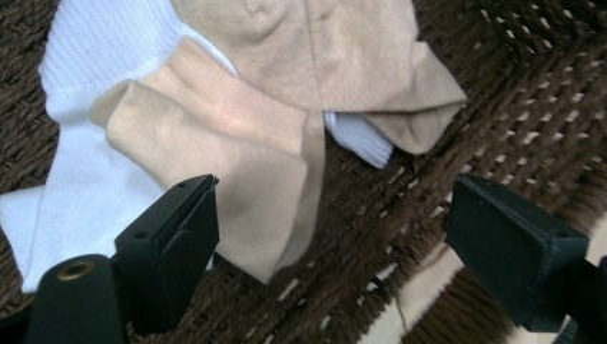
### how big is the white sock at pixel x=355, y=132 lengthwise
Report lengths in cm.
4.6 centimeters.

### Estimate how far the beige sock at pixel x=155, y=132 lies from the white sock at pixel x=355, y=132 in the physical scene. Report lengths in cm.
10.8 centimeters.

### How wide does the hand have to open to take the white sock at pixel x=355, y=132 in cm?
1.9 centimeters.

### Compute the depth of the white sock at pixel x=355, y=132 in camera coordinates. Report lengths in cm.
18.1 centimeters.

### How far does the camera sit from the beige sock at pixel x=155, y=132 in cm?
11.5 centimeters.

